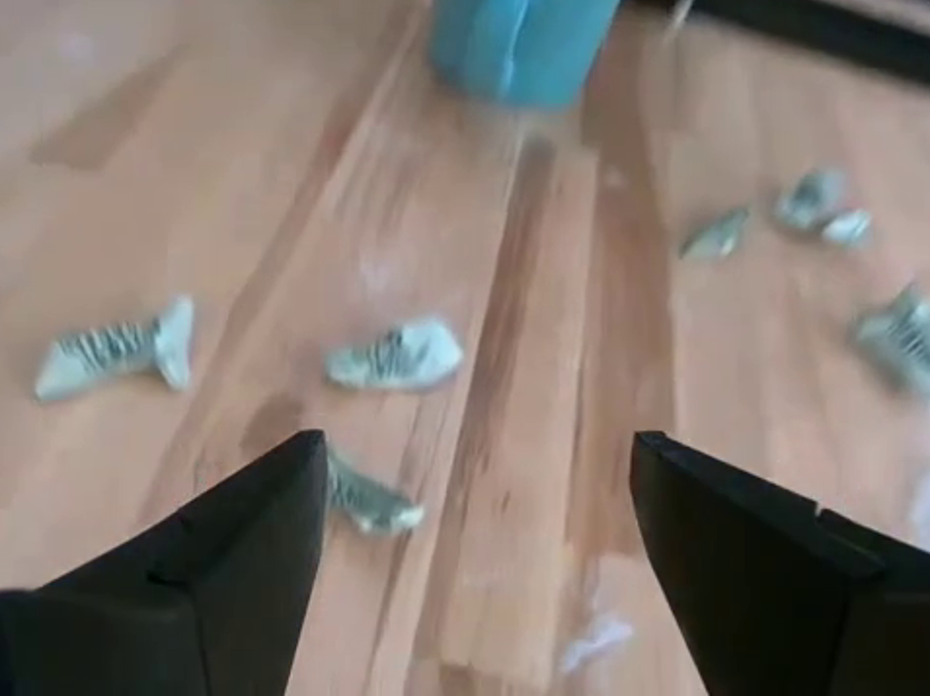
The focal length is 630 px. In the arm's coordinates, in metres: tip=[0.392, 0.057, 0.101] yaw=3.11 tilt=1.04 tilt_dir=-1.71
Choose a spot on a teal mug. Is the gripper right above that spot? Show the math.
Teal mug: pixel (515, 41)
Where the gripper would land: (400, 625)
Error right in the picture ≈ 0.041 m
Error up in the picture ≈ 0.261 m
Picture right, in the arm's axes = (cos(yaw), sin(yaw)) = (cos(3.11), sin(3.11)) = (-1.000, 0.032)
Picture up, in the arm's axes = (-sin(yaw), cos(yaw)) = (-0.032, -1.000)
Move = error right × picture right + error up × picture up = 0.041 × (-1.000, 0.032) + 0.261 × (-0.032, -1.000) = (-0.049, -0.260) m
Target = tip + move = (0.392, 0.057) + (-0.049, -0.260) = (0.343, -0.203) m
Length of the move = √((-0.049)² + (-0.260)²) = 0.265 m
Lined up (within 0.02 m)? 0.265 ≥ 0.02, so no
